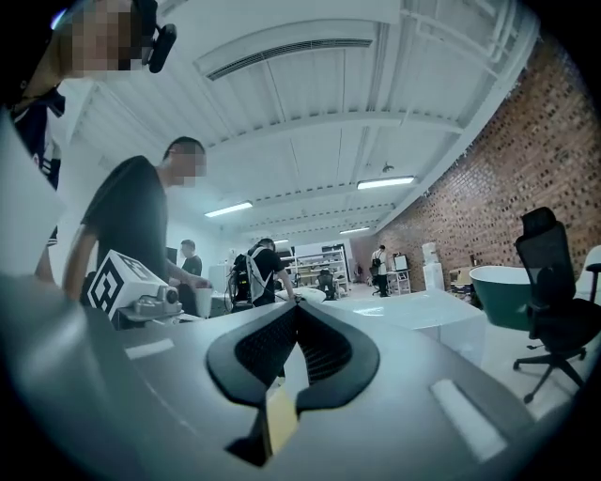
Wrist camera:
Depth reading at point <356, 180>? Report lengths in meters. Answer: 2.99
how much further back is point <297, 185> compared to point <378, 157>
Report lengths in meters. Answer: 0.75
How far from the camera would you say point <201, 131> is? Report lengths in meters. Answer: 1.42
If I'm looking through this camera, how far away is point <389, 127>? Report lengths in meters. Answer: 1.61
